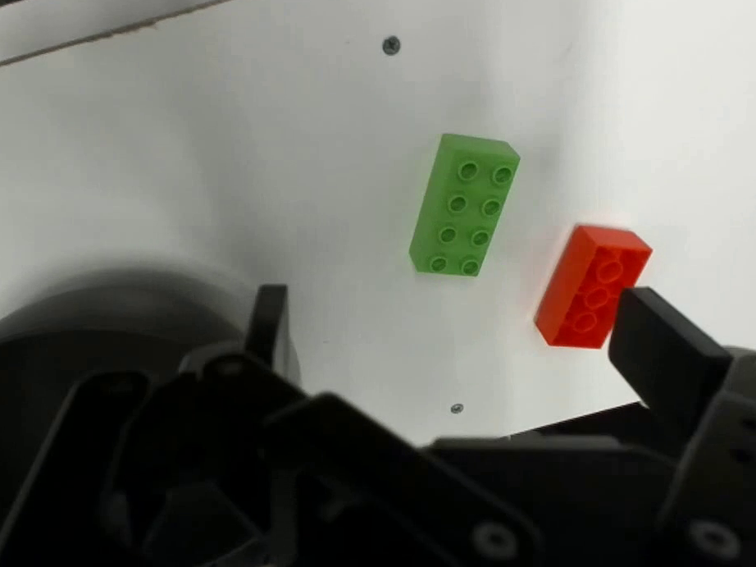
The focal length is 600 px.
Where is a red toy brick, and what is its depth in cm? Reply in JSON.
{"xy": [589, 288], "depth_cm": 31.0}
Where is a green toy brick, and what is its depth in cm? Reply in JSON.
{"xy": [464, 207], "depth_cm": 28.1}
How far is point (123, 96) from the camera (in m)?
0.25
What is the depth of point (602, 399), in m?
0.39
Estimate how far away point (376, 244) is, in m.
0.30
